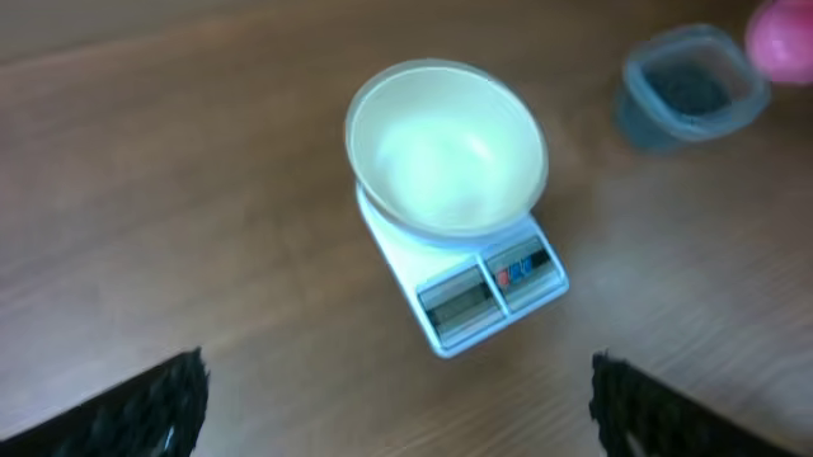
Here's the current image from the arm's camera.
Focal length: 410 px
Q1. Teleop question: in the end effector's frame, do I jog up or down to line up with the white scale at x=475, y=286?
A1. down

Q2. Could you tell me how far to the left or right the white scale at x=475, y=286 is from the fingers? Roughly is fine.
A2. 63 millimeters right

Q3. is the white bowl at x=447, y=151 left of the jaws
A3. no

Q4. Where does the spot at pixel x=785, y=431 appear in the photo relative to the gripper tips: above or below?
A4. below

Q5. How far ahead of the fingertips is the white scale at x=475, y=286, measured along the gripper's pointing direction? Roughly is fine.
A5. 250 millimeters

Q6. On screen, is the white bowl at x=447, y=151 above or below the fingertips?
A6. above

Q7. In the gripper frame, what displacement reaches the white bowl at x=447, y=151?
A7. 40 millimeters right, 39 millimeters down and 334 millimeters forward

